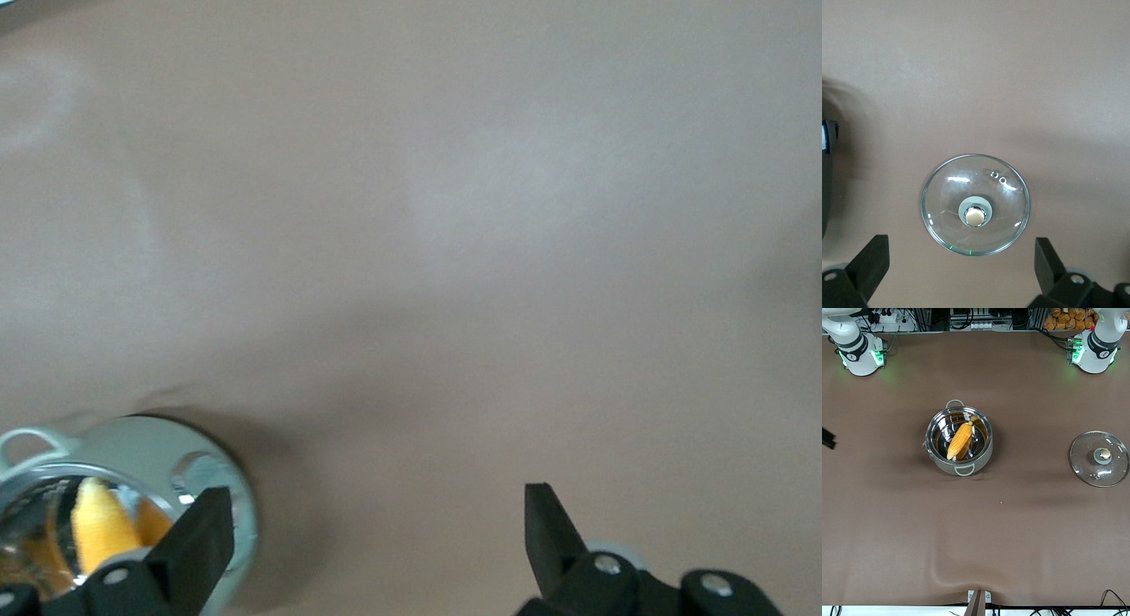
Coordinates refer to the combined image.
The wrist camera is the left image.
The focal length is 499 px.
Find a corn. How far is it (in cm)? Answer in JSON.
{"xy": [96, 526], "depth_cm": 45.7}
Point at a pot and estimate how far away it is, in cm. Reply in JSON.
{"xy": [193, 482], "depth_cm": 46.8}
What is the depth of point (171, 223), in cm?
53.6
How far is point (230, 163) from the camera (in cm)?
52.4
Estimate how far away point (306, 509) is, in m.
0.570
